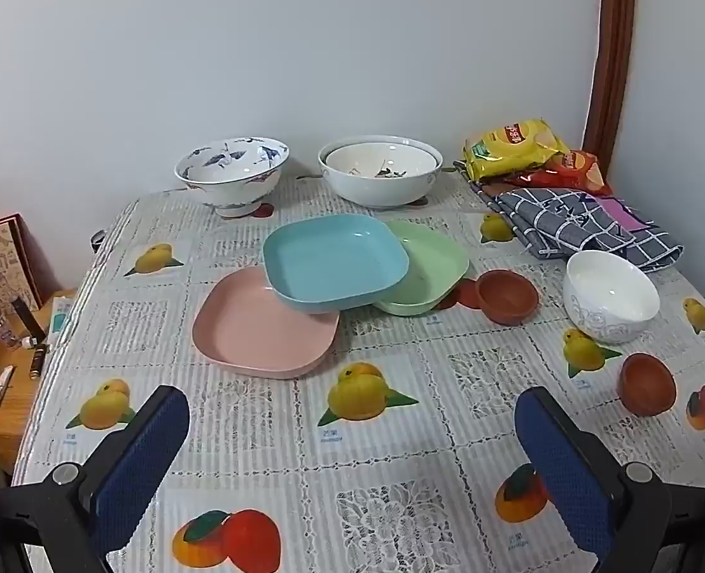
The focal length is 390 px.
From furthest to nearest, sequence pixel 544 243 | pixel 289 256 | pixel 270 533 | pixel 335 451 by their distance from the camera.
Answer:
pixel 544 243
pixel 289 256
pixel 335 451
pixel 270 533

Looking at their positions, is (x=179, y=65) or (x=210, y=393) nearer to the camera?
(x=210, y=393)

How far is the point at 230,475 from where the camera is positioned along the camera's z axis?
27.1 cm

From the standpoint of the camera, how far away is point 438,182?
667 millimetres

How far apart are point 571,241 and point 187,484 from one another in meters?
0.479

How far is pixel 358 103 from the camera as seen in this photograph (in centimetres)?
63.4

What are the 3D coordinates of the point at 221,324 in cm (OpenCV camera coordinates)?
(-13.6, 4.0, 39.2)

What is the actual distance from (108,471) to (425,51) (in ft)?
2.357

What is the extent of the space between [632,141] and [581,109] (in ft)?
0.447

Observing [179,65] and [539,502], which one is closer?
[539,502]

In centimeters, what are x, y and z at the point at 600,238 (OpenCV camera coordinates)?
(35.9, -6.8, 48.4)

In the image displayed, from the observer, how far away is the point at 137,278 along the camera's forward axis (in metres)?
0.457

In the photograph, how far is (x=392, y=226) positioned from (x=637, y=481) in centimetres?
45.4

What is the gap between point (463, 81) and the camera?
636 mm

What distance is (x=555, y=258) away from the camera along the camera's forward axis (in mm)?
486

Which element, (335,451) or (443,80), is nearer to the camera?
(335,451)

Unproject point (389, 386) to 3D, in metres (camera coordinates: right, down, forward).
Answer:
(0.033, 0.090, 0.342)

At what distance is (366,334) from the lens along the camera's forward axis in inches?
15.46

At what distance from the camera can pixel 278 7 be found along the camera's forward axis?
1.663 feet

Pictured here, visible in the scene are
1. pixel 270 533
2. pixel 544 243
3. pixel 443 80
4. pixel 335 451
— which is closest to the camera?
pixel 270 533

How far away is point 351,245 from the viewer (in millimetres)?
438

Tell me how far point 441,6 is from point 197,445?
726 mm

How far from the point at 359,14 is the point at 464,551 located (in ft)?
2.347
